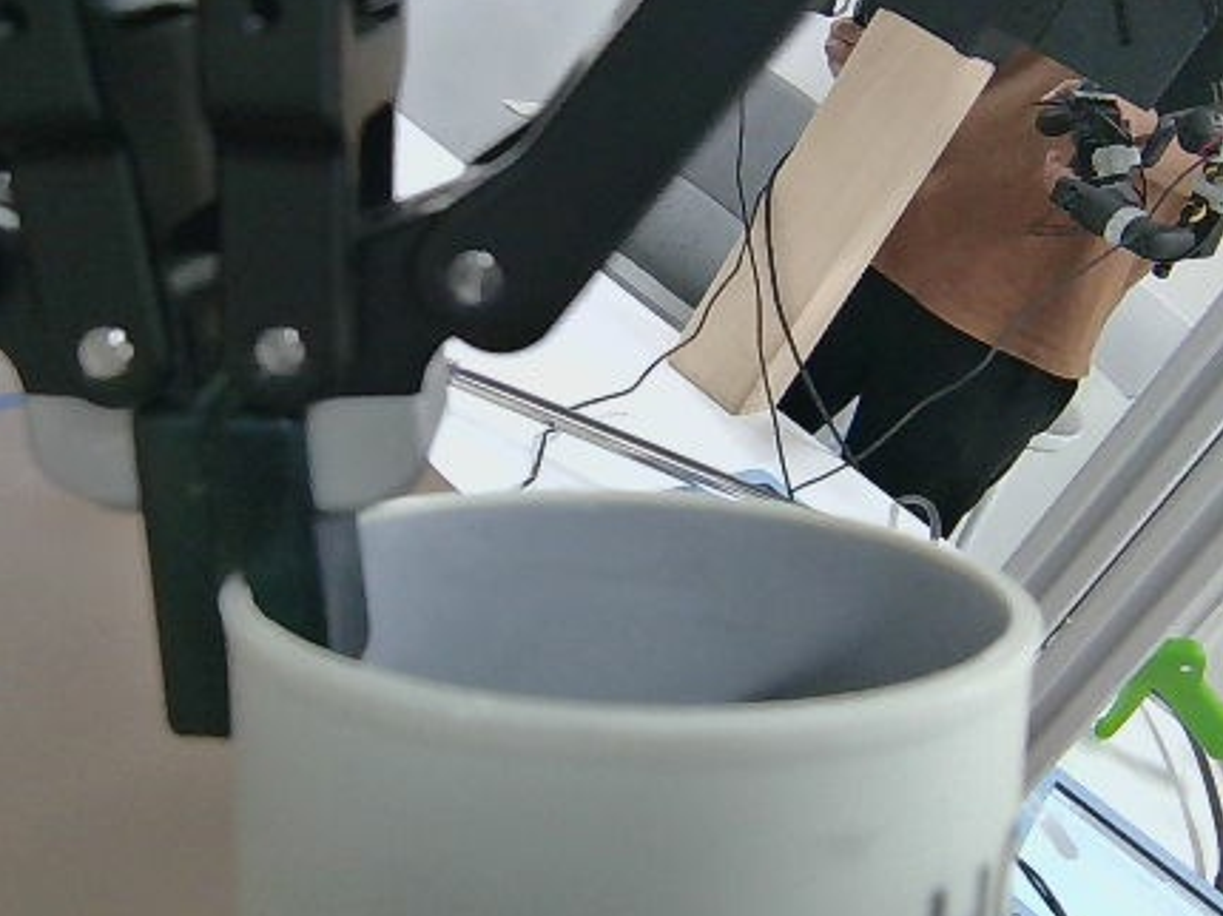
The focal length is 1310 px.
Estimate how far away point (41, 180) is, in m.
0.121
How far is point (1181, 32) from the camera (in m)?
1.035
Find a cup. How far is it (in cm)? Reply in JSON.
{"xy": [664, 760], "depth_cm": 11.6}
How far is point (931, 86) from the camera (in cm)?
116.5
